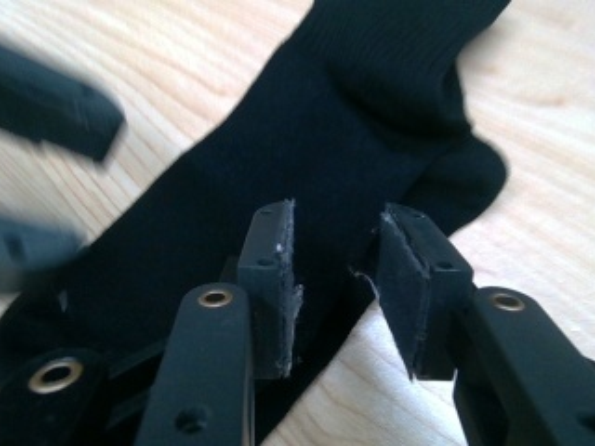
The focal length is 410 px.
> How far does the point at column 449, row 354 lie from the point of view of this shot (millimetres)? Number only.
71
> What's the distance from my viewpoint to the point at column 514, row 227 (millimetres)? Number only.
145
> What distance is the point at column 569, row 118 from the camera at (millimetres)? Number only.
172
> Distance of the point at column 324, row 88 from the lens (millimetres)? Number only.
178
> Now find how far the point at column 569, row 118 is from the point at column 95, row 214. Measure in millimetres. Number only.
201
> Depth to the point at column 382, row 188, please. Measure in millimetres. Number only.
150
